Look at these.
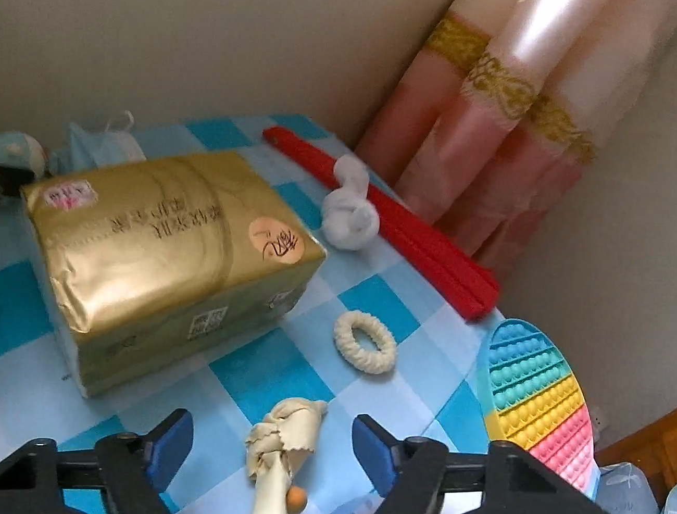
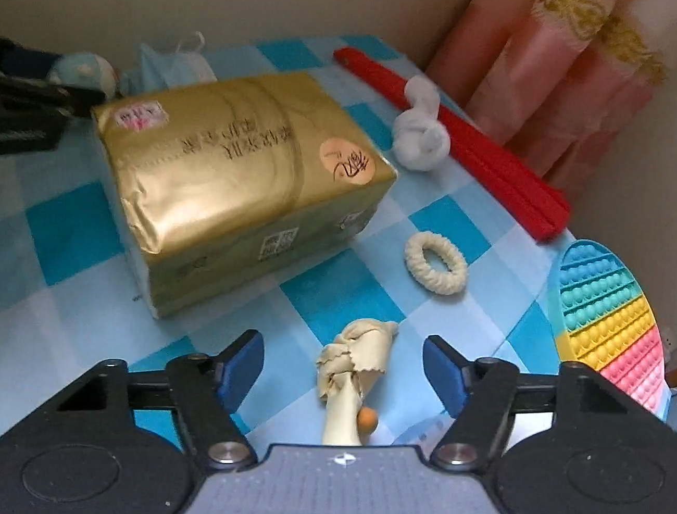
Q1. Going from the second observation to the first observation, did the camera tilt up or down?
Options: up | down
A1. up

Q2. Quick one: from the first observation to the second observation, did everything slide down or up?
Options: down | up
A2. up

